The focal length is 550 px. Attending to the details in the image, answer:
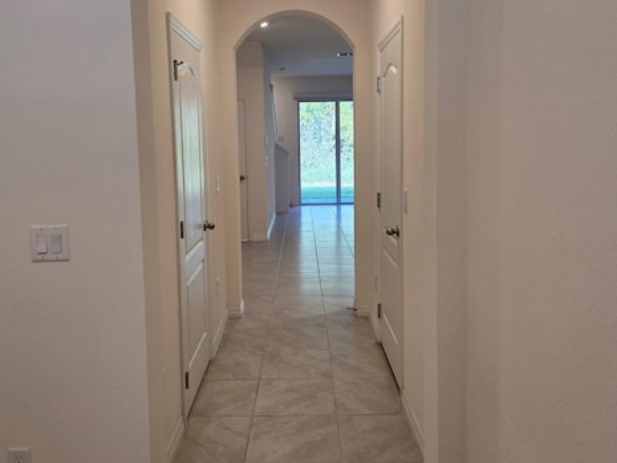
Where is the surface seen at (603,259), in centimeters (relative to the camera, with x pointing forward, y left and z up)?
(99, -53, -5)

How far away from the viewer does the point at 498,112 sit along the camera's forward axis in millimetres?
1461

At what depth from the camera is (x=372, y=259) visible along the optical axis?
14.3 ft

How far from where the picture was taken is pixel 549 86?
1.17 m

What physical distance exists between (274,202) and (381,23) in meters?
6.20

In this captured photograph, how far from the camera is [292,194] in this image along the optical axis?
11.6 metres

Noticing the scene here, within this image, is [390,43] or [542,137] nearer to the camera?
[542,137]

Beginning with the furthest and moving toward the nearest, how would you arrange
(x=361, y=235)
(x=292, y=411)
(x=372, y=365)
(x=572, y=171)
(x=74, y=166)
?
(x=361, y=235)
(x=372, y=365)
(x=292, y=411)
(x=74, y=166)
(x=572, y=171)

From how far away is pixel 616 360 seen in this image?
97 cm

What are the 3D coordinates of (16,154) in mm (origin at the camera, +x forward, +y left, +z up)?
(1639, 875, 231)

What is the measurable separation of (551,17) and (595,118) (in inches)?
11.5

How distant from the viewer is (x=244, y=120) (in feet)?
24.8

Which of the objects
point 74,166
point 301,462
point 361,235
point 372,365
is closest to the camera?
point 74,166

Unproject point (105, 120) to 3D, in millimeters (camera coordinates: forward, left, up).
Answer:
(1612, 600, 330)

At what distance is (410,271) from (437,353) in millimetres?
946

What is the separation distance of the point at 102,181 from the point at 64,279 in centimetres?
33

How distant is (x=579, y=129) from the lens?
3.45 ft

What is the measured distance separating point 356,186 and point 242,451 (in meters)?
2.35

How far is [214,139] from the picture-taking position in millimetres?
3854

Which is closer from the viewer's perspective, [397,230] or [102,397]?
[102,397]

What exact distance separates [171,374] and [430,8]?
1.91m

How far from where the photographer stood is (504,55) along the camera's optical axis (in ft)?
4.59

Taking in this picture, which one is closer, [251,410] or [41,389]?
[41,389]
